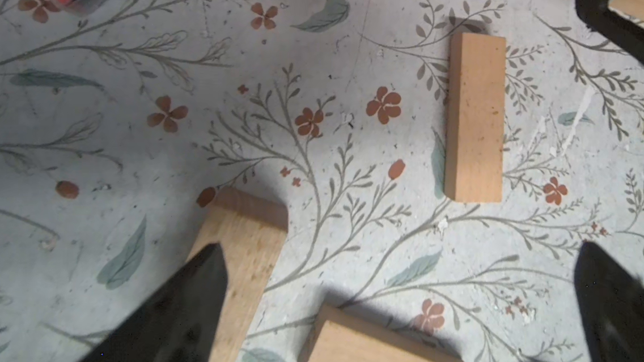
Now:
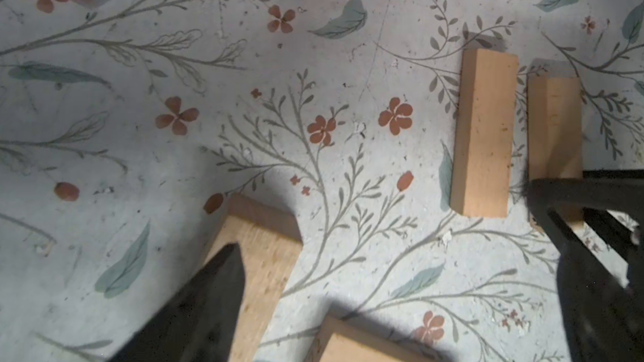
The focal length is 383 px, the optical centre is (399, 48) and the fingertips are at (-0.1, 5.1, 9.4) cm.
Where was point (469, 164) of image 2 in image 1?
[459, 149]
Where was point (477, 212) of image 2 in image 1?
[471, 197]
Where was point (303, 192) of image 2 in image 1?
[294, 184]
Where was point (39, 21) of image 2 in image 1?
[36, 31]
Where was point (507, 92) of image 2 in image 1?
[496, 75]
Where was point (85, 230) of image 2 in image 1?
[86, 226]
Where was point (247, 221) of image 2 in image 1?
[231, 210]
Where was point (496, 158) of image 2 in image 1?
[488, 142]
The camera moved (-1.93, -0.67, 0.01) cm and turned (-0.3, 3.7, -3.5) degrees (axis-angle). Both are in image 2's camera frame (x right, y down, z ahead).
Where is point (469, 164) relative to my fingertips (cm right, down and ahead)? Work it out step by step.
In image 1: (459, 149)
Lens distortion: small
Corrected for the turn = (459, 149) rotated by (0.3, -3.7, 3.5) degrees = (428, 149)
Disparity in x = 428 − 469 = -41 px
Pixels from centre = 428 − 399 = 29 px
Depth = (focal length × move right − pixels from centre × move ahead) / disparity = (383 × (-1.93) − 29 × 0.01) / (-41) = (-739.19 − 0.29) / (-41) = -739.48 / (-41) = 18.0 cm
Right of the camera ≈ 3.3 cm
Down from the camera ≈ 5.1 cm
Offset = (right, down, depth) − fingertips = (3.3, 5.1, 18.0) − (-0.1, 5.1, 9.4) = (3.4, 0.0, 8.6) cm
If I closed now, would that point be between the fingertips? no
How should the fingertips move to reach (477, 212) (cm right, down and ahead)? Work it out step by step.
In image 1: (471, 197)
Lens distortion: small
Corrected for the turn = (471, 197) rotated by (0.3, -3.7, 3.5) degrees = (437, 197)
Disparity in x = 437 − 477 = -40 px
Pixels from centre = 437 − 399 = 38 px
Depth = (focal length × move right − pixels from centre × move ahead) / disparity = (383 × (-1.93) − 38 × 0.01) / (-40) = (-739.19 − 0.38) / (-40) = -739.57 / (-40) = 18.5 cm
Right of the camera ≈ 3.8 cm
Down from the camera ≈ 7.4 cm
Offset = (right, down, depth) − fingertips = (3.8, 7.4, 18.5) − (-0.1, 5.1, 9.4) = (3.9, 2.3, 9.1) cm
If I closed now, would that point be between the fingertips? no
